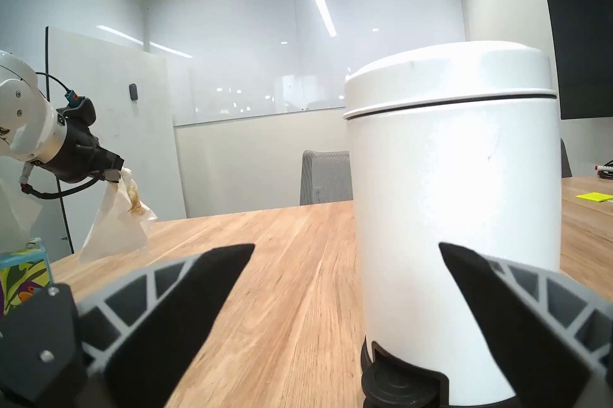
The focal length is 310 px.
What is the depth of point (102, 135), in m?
1.892
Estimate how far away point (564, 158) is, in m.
1.117
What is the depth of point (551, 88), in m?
0.197
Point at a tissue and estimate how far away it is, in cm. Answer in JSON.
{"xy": [118, 224], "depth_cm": 46.8}
